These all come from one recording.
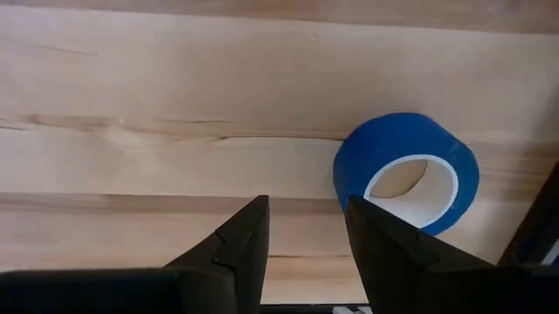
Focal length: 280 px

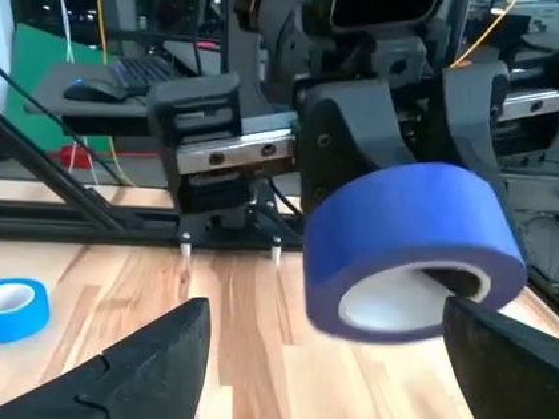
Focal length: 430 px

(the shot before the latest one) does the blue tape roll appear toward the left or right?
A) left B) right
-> B
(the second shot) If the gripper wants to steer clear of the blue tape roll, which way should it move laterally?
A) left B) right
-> A
